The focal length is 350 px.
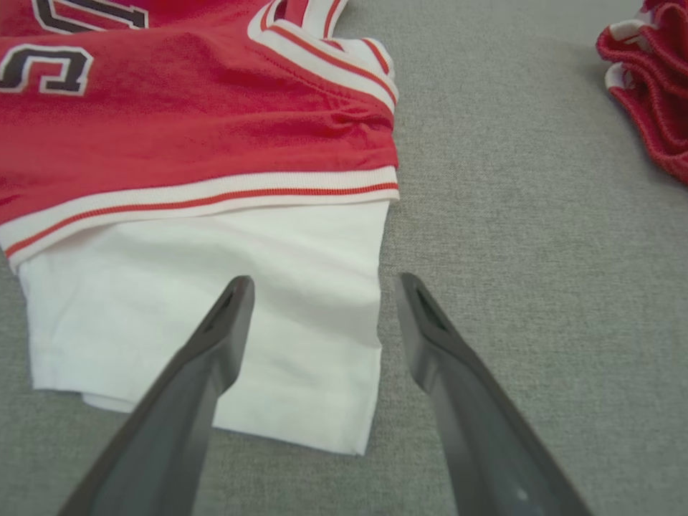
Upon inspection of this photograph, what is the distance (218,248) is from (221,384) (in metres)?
0.067

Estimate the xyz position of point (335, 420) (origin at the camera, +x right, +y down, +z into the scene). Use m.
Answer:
(-0.003, 0.056, 0.123)

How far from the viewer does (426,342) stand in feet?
0.278

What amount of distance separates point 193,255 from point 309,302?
1.91 inches

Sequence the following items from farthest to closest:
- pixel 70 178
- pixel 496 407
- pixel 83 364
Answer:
1. pixel 70 178
2. pixel 83 364
3. pixel 496 407

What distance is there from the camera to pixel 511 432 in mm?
65

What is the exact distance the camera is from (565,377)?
0.471 ft

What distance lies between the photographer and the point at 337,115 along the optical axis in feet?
0.533

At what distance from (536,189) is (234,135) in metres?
0.149

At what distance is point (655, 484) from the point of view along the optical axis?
0.433ft

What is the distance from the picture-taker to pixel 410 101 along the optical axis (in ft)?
0.665

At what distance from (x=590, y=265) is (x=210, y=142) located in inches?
7.10

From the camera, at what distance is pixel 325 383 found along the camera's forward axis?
12.7cm

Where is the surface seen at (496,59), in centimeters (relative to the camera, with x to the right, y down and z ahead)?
(10.0, -13.2, 24.2)

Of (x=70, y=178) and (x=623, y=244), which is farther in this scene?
(x=623, y=244)

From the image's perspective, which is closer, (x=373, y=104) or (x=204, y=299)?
(x=204, y=299)

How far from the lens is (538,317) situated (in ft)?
0.498

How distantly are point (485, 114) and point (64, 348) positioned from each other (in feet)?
0.753

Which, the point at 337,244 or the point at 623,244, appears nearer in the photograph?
the point at 337,244

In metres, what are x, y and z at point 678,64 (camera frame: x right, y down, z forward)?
(0.181, -0.105, 0.199)

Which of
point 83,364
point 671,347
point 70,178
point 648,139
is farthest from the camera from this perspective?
point 648,139

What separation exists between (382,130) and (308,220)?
63mm

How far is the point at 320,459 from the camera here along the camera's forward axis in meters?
0.118
